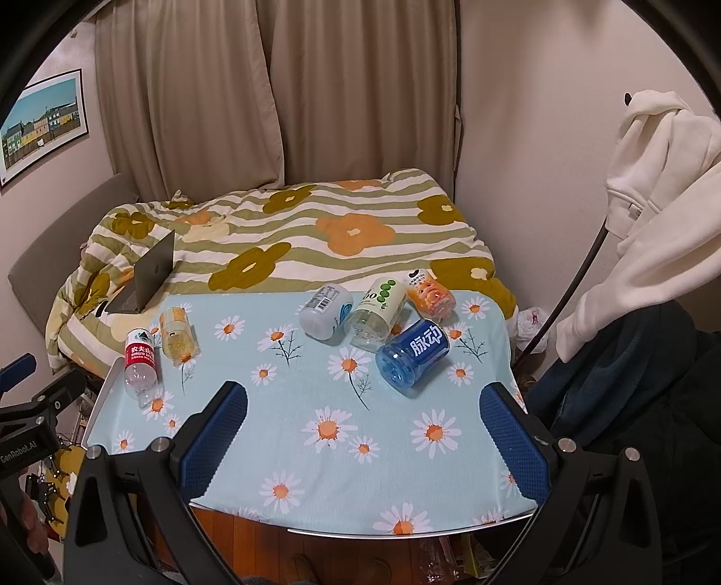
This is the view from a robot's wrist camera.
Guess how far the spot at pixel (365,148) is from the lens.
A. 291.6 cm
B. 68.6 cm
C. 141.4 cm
C.
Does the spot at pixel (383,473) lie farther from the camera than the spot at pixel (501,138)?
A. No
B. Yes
A.
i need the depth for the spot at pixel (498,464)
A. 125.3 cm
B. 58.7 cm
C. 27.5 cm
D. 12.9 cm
C.
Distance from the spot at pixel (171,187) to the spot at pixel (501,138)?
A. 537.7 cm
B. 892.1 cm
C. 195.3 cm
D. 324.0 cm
C.
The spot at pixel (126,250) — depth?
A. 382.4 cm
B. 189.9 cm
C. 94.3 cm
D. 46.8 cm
C.
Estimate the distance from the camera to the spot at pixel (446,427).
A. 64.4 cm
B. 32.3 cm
B.
